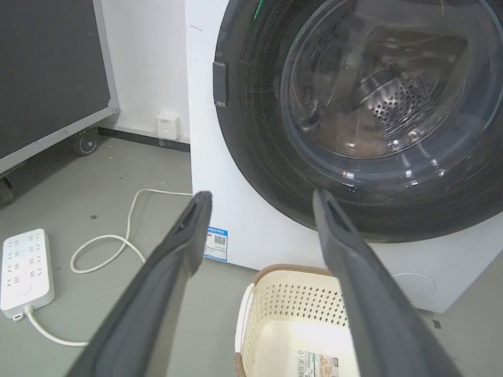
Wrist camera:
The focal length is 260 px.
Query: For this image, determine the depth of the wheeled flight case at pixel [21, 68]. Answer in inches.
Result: 27 in.
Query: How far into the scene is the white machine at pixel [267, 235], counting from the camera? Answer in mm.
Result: 566 mm.
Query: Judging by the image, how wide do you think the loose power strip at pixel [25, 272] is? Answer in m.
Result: 0.11 m.
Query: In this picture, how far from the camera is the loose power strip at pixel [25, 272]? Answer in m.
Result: 0.58 m.
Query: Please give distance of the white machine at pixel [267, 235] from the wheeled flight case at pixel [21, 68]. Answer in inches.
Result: 33 in.
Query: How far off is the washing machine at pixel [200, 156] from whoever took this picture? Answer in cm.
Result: 49 cm.
